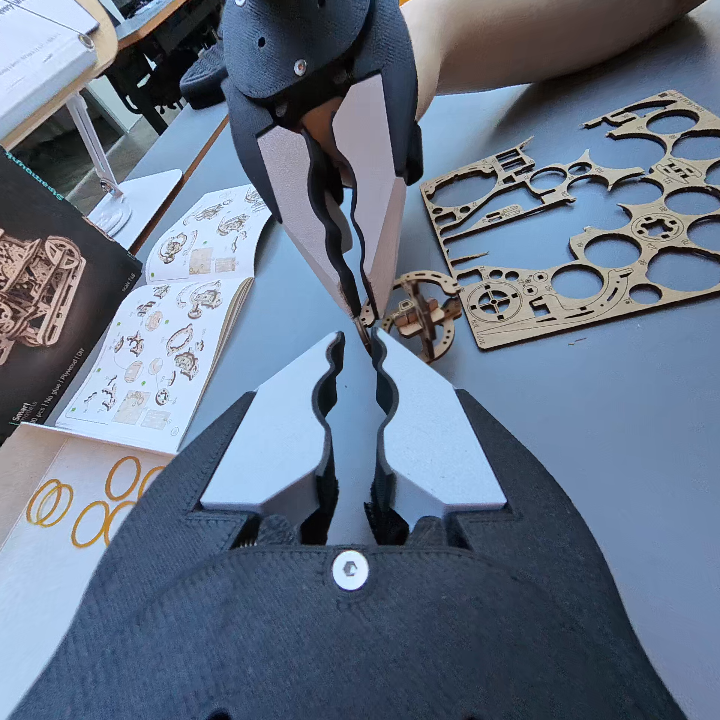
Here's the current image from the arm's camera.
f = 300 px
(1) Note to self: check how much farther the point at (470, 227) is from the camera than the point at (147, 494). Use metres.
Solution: The point at (470, 227) sits 0.147 m further back.
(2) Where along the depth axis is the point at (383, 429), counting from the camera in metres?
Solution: Somewhere near 0.082 m.
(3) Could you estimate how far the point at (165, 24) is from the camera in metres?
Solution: 1.710 m from the camera.
